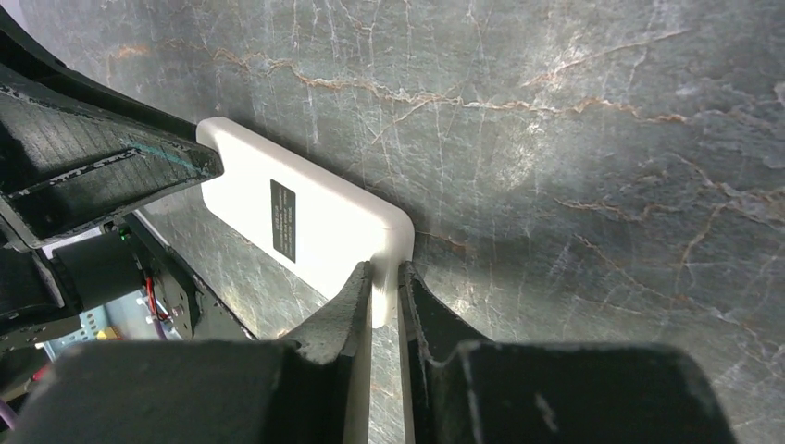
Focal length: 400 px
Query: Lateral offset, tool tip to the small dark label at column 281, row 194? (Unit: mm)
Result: 44mm to the left.
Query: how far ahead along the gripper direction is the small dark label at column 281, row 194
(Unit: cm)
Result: That'd be 3.5cm.
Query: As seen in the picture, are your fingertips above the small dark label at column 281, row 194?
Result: No.
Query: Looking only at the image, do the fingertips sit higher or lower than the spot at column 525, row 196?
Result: In the image, the fingertips appear lower than the spot at column 525, row 196.
